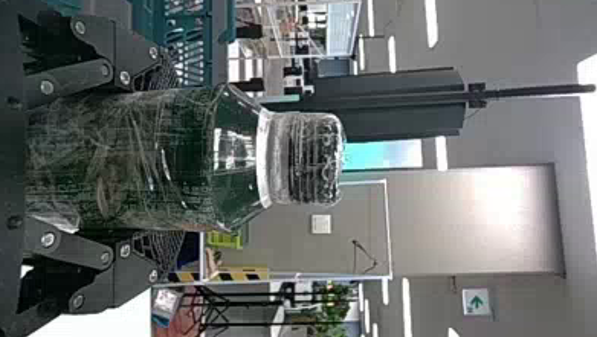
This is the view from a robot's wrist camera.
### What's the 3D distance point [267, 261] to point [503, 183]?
1.62 m

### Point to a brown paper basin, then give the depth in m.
no brown paper basin in this image

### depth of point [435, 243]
2.13 m

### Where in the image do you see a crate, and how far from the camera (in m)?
[182, 26], 0.61 m

